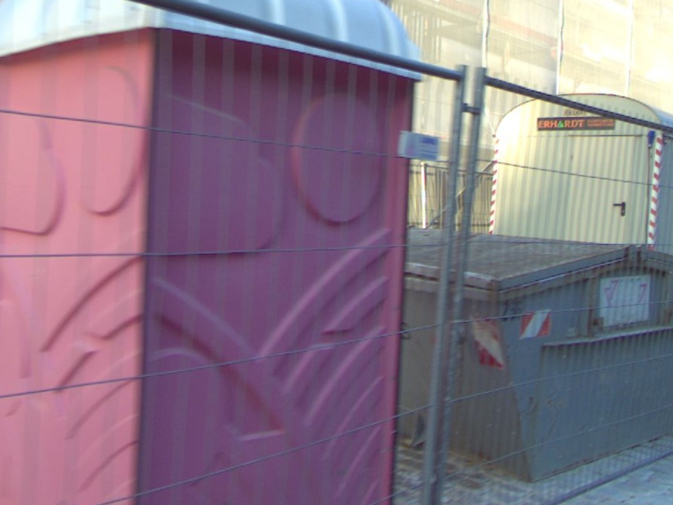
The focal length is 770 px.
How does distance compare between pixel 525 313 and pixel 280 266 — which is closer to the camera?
pixel 280 266

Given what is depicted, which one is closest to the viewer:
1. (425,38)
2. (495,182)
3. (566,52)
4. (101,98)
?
(101,98)

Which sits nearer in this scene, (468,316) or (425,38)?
(425,38)

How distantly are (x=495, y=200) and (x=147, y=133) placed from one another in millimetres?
9471

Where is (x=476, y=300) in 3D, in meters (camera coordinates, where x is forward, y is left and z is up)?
(4.21, -0.72, -0.24)

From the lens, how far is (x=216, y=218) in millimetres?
2279

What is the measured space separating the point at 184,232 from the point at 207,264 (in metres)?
0.13

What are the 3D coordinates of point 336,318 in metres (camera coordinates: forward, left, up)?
(5.17, 0.01, -0.42)

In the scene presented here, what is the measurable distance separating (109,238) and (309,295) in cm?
371

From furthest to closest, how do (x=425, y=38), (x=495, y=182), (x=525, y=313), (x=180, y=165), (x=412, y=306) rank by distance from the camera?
1. (x=495, y=182)
2. (x=412, y=306)
3. (x=525, y=313)
4. (x=425, y=38)
5. (x=180, y=165)

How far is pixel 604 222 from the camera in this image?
10.2 meters

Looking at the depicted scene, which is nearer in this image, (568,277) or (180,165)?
(180,165)

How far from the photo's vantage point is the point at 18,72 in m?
2.69

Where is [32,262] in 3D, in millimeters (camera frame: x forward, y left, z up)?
(2645, 1099, -35)

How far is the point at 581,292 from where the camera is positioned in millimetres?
4753

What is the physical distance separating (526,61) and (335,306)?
1272cm

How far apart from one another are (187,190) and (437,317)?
2.60 meters

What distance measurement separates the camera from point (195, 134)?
2.14 metres

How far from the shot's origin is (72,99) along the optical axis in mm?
1470

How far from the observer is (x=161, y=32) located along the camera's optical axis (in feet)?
6.70

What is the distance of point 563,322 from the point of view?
4.58 m

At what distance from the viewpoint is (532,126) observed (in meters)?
10.8

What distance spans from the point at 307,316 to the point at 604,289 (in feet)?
6.12
